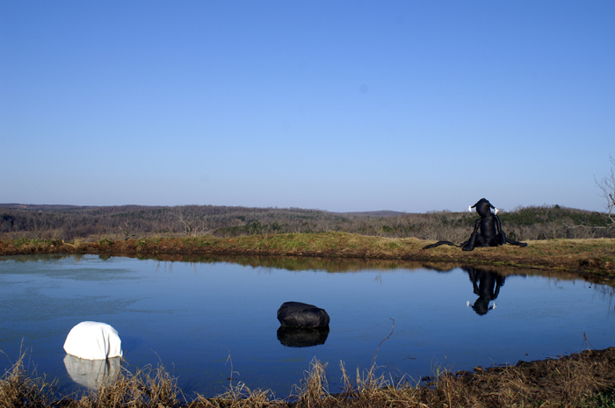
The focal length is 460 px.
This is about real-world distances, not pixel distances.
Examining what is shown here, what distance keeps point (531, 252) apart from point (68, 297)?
52.9 ft

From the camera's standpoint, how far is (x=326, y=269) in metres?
16.7

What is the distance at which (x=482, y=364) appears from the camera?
655 centimetres

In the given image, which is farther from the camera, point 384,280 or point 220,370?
point 384,280

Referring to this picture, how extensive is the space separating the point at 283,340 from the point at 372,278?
24.0ft

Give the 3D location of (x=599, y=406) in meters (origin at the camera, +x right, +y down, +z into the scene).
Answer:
(2.73, 1.90, 4.33)

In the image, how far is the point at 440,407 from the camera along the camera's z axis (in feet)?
15.2

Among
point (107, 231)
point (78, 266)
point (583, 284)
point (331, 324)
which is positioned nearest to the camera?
point (331, 324)

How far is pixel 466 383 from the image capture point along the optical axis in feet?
17.5

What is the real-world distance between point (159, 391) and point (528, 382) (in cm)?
413

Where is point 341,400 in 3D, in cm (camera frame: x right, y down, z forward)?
(35, 205, 482)

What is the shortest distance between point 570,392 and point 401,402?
5.52 feet

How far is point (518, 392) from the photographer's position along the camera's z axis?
15.8ft

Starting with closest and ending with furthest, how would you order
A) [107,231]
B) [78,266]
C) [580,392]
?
[580,392] → [78,266] → [107,231]

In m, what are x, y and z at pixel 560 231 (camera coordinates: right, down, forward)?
(17.24, 1.86, 31.56)

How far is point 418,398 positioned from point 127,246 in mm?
20172

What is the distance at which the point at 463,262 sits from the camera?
1839 cm

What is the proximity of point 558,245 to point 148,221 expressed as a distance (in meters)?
59.6

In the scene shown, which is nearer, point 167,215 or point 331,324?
point 331,324

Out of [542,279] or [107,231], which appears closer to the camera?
[542,279]

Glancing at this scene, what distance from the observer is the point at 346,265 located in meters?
17.8

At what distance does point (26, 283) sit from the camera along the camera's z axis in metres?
12.9

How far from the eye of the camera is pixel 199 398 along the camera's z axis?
4852 mm
